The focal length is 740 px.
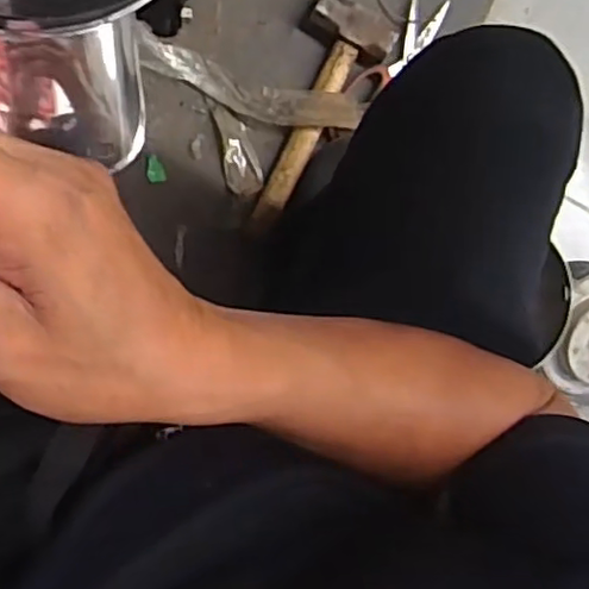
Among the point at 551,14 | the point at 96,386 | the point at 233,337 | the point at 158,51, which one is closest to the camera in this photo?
the point at 96,386

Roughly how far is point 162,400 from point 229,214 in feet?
2.08

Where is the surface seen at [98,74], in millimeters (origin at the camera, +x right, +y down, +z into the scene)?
(-111, -125, 418)

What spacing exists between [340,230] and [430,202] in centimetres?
9.0

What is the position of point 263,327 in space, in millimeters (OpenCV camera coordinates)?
(-13, 14, 308)

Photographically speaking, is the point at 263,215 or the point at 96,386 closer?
the point at 96,386

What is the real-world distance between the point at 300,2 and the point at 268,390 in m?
0.72

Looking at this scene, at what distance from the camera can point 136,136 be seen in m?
0.44

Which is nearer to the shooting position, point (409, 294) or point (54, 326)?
point (54, 326)

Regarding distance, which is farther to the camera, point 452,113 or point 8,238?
point 452,113

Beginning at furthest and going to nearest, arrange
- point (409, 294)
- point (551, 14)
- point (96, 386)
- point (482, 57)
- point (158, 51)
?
1. point (551, 14)
2. point (158, 51)
3. point (409, 294)
4. point (482, 57)
5. point (96, 386)

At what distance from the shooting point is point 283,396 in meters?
0.30

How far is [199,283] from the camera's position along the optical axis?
34.59 inches

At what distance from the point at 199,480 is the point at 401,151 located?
287mm

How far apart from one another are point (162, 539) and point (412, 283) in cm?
28.8

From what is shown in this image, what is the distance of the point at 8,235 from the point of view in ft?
0.73

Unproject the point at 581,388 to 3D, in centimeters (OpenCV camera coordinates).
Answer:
(38.2, 12.5, 99.1)

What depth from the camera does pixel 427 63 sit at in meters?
0.52

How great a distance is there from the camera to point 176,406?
26.7 cm

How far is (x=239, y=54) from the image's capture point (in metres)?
0.90

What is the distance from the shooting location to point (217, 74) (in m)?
0.88

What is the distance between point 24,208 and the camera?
0.22 meters
